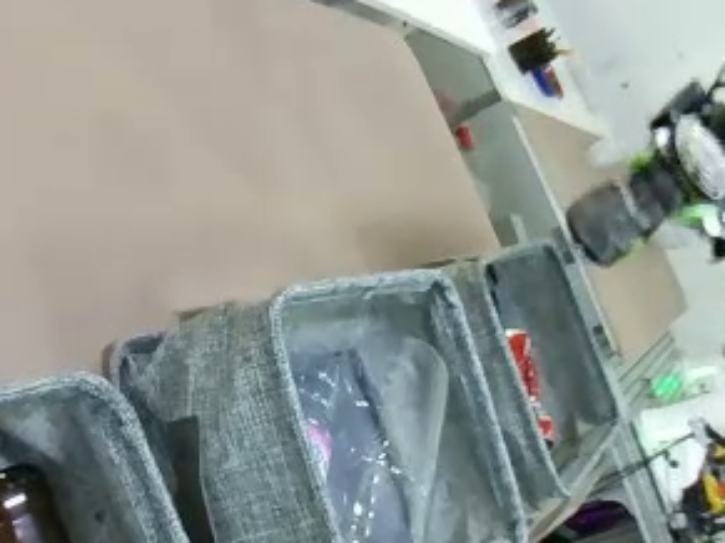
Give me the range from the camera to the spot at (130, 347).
48.7 cm

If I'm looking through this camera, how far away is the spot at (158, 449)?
44.4 cm

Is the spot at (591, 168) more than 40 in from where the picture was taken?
yes

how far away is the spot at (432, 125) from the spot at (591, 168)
123.4 cm

